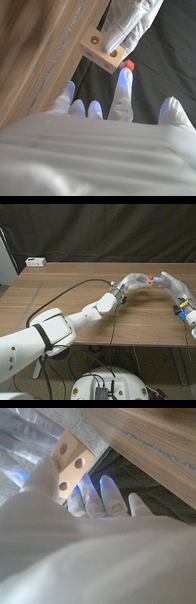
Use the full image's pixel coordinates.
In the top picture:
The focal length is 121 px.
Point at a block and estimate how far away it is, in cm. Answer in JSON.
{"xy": [100, 49], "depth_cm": 16.3}
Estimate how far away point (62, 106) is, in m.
0.116
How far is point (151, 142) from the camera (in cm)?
6.1
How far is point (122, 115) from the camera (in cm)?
11.8
